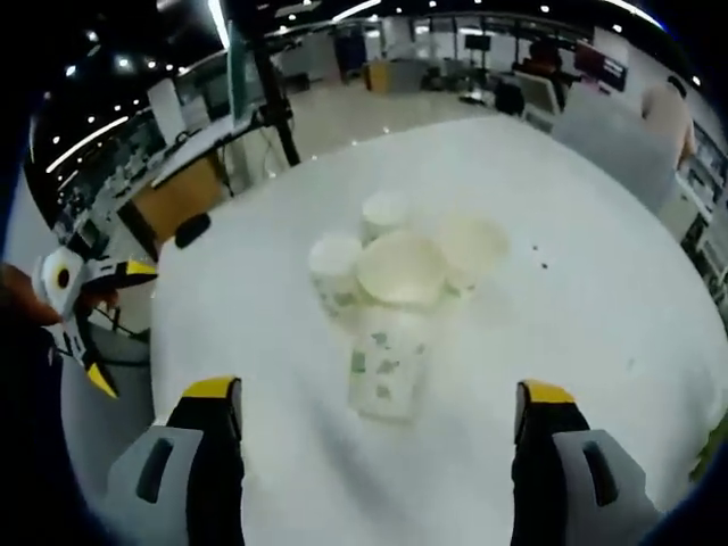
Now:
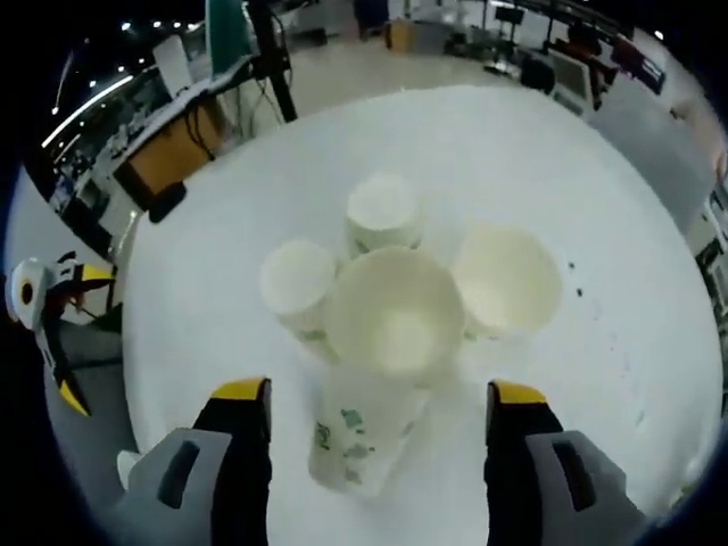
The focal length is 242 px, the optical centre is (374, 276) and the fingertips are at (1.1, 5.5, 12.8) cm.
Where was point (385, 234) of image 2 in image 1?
[389, 227]
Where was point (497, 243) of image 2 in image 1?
[462, 224]
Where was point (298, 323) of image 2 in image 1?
[338, 286]
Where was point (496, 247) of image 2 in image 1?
[461, 226]
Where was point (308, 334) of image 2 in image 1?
[343, 298]
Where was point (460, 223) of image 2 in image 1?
[442, 219]
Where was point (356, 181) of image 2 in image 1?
[363, 198]
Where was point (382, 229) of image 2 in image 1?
[387, 224]
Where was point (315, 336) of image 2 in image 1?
[349, 299]
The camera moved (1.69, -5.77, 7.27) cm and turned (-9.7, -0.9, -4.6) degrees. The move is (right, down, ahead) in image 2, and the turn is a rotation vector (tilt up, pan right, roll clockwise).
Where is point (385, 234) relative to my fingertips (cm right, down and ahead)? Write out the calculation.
Same point in image 1: (389, 227)
Lens distortion: small
Without the rotation = (389, 227) rotated by (9.7, 0.9, 4.6) degrees = (399, 184)
Disparity in y = 184 - 234 = -50 px
Pixels from centre = 184 - 276 = -92 px
Depth = (focal length * move down - pixels from centre * move ahead) / disparity = (242 * (-5.77) - (-92) * 7.27) / (-50) = (-1396.34 - (-668.84)) / (-50) = -727.5 / (-50) = 14.6 cm
Right of the camera = (x - centre x) * depth / focal length = (385 - 374) * 14.6 / 242 = 0.7 cm
Down from the camera = (y - centre y) * depth / focal length = (234 - 276) * 14.6 / 242 = -2.5 cm
From the fingertips = (right, down, depth) - fingertips = (0.7, -2.5, 14.6) - (1.1, 5.5, 12.8) = (-0.4, -8.0, 1.8) cm
Is that point where the fingertips would close? no
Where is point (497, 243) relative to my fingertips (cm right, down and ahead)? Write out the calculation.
Same point in image 1: (462, 224)
Lens distortion: small
Without the rotation = (462, 224) rotated by (9.7, 0.9, 4.6) degrees = (477, 187)
Disparity in y = 187 - 243 = -56 px
Pixels from centre = 187 - 276 = -89 px
Depth = (focal length * move down - pixels from centre * move ahead) / disparity = (242 * (-5.77) - (-89) * 7.27) / (-56) = (-1396.34 - (-647.03)) / (-56) = -749.31 / (-56) = 13.4 cm
Right of the camera ≈ 7.5 cm
Down from the camera ≈ -2.0 cm
From the fingertips = (right, down, depth) - fingertips = (7.5, -2.0, 13.4) - (1.1, 5.5, 12.8) = (6.4, -7.5, 0.6) cm
Is that point where the fingertips would close? no
